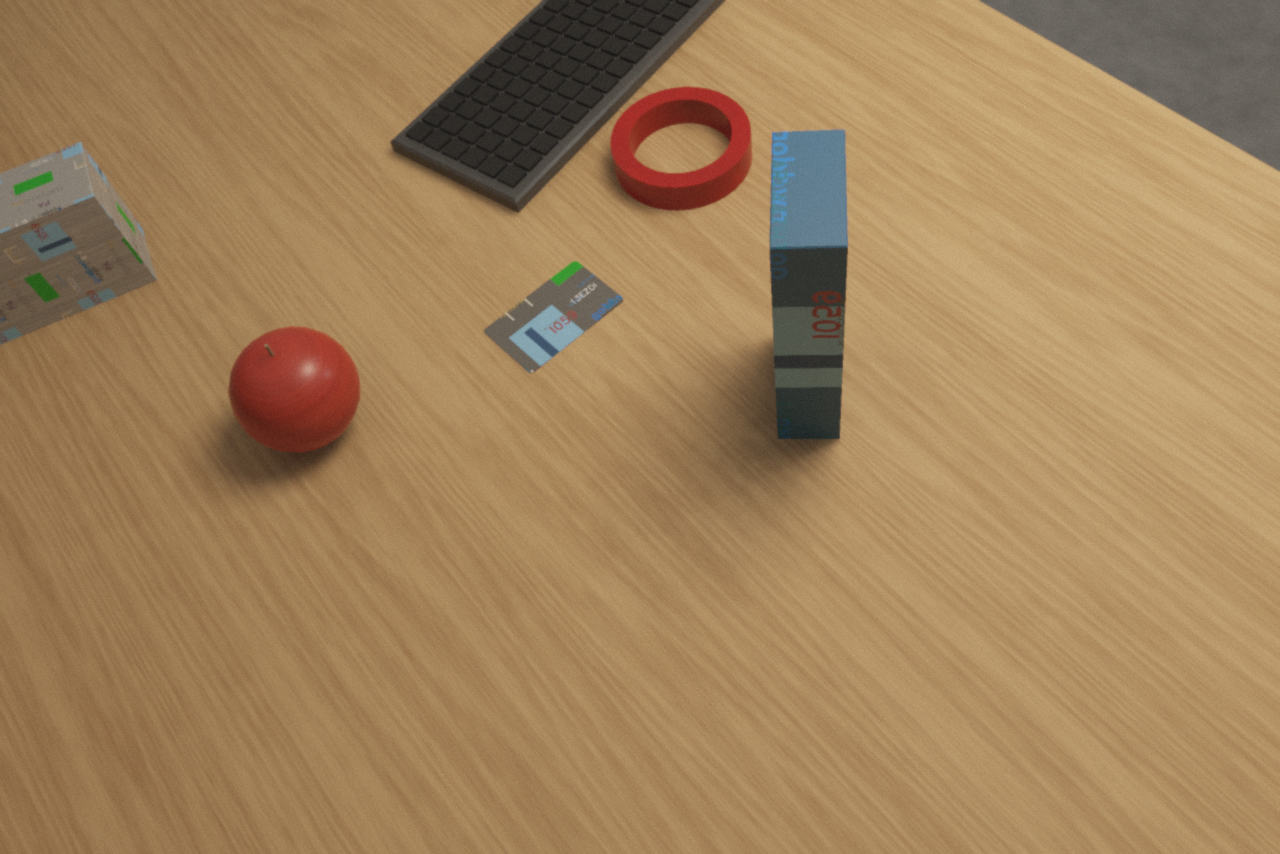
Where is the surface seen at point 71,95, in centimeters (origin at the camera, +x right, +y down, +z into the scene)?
(-49.2, -28.7, 99.1)

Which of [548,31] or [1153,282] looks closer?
[1153,282]

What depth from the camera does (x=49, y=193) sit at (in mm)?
788

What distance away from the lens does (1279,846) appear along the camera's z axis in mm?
558

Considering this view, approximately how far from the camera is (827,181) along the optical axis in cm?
58.5

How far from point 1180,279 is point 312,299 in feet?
1.95

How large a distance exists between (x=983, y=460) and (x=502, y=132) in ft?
1.43

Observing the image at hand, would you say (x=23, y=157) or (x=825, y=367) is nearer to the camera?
(x=825, y=367)

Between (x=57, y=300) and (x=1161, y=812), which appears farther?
(x=57, y=300)

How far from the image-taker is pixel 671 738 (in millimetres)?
624

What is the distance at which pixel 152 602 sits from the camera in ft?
2.33

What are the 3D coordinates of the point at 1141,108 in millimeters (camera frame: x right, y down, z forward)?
(363, -230, 828)

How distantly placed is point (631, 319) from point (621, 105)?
20.9cm

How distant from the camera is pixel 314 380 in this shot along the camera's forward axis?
0.70 m

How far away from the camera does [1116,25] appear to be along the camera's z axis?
6.930 ft

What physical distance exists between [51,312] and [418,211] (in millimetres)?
277

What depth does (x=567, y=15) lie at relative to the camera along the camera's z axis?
0.94 m

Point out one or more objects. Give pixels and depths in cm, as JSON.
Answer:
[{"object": "box", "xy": [808, 280], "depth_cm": 58.5}, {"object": "keyboard", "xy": [546, 92], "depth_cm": 89.2}]
